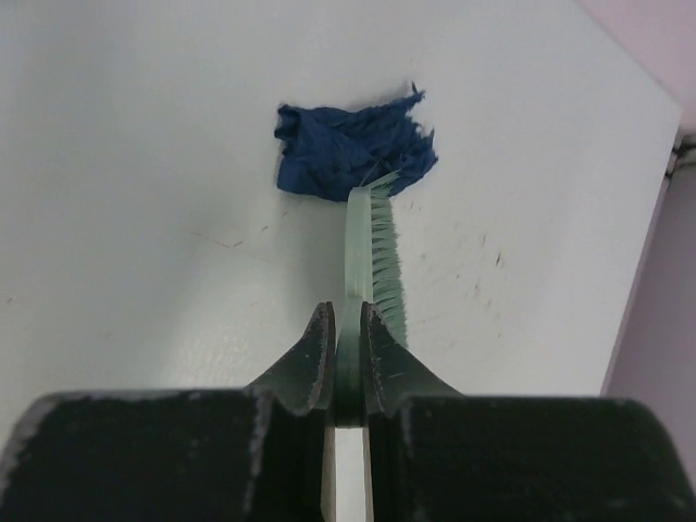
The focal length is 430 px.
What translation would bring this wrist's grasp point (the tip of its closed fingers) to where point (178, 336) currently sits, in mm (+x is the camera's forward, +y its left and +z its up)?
(92, 98, -25)

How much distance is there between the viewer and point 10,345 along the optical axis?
8.23 inches

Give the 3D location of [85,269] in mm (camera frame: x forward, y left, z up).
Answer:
(221, 140, -3)

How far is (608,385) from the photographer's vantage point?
0.439 metres

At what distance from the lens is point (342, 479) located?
8.8 cm

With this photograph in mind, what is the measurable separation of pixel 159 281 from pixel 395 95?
0.636 ft

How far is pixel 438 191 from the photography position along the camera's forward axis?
311 mm

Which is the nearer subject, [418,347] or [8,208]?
[8,208]

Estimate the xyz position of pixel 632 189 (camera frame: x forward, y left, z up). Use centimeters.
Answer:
(40.3, -26.8, 7.1)

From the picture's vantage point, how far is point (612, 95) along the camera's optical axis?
384 mm

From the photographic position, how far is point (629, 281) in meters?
0.410

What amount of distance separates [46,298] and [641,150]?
0.491 meters

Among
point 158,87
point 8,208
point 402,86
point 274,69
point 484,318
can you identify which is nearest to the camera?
point 8,208

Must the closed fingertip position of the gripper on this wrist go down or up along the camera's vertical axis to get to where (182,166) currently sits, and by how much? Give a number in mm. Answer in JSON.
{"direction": "up", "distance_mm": 71}

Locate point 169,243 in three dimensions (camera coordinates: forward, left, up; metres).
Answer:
(0.237, 0.103, 0.012)

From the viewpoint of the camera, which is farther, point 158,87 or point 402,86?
point 402,86

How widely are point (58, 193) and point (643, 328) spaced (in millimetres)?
529

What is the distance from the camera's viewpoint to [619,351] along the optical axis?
0.460 meters

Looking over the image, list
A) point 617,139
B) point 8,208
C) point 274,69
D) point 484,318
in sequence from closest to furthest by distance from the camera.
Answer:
point 8,208
point 274,69
point 484,318
point 617,139

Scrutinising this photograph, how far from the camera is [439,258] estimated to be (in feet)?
1.032

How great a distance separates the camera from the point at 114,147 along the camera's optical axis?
0.733 ft

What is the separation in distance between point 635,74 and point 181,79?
403mm

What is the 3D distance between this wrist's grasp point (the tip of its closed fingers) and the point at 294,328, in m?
0.129

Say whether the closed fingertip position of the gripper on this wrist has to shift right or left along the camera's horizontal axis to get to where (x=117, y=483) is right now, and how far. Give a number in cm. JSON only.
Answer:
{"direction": "left", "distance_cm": 1.6}

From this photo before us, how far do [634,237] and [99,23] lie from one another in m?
0.459

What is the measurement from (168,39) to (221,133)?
0.183 ft

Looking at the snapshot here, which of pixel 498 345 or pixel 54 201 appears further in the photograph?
pixel 498 345
